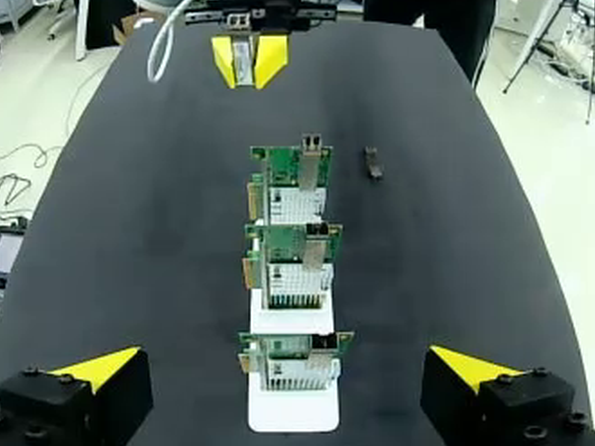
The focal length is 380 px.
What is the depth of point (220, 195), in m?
0.450
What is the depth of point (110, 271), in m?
0.384
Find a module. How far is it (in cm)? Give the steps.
Location: (291, 186)
Edges: (251, 178), (327, 178)
Size in pixels = 327 - 251 = 76 px
Real size ≈ 6.4 cm
Distance from the camera = focal length × real size / size in pixels = 380 × 6.4 / 76 = 32.0 cm
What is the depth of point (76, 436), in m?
0.063
